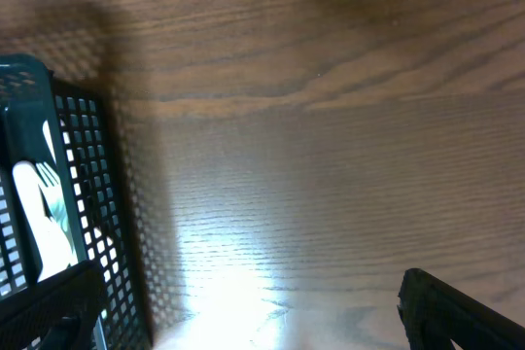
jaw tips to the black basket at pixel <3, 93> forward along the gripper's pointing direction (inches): 7
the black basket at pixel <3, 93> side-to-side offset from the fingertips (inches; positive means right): -8
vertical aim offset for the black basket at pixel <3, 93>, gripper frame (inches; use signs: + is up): +1
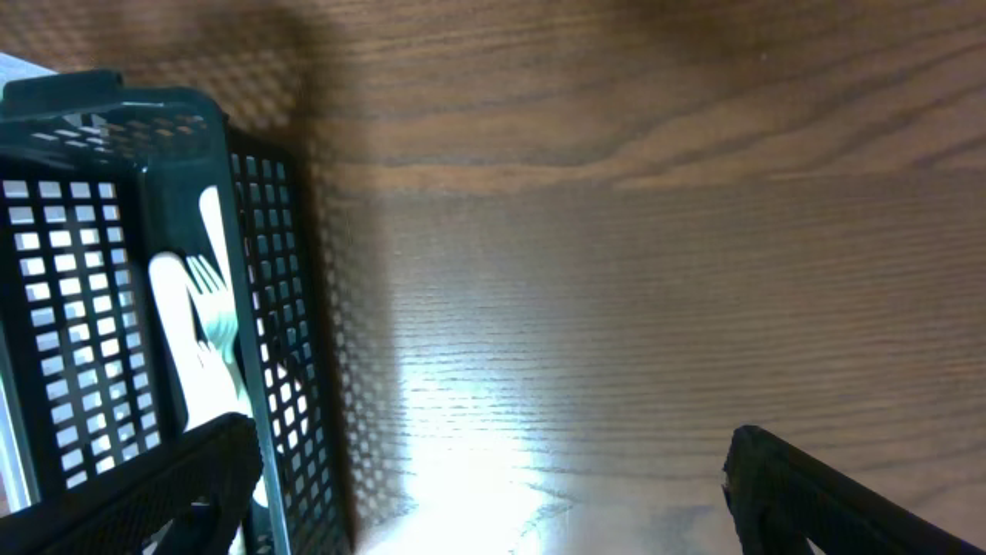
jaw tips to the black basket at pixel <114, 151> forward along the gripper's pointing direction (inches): 7
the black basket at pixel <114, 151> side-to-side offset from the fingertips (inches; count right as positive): -8
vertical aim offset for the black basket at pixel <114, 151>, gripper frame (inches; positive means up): +1
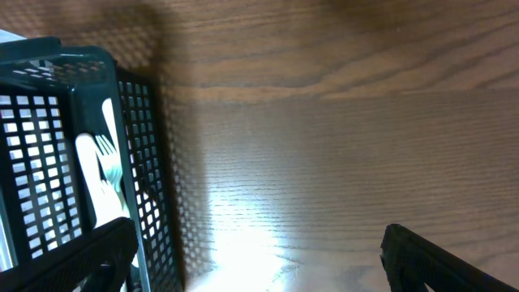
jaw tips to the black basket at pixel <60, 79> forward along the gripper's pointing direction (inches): 7
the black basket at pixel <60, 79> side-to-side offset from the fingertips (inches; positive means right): -8
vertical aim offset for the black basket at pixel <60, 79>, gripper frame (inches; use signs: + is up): +1
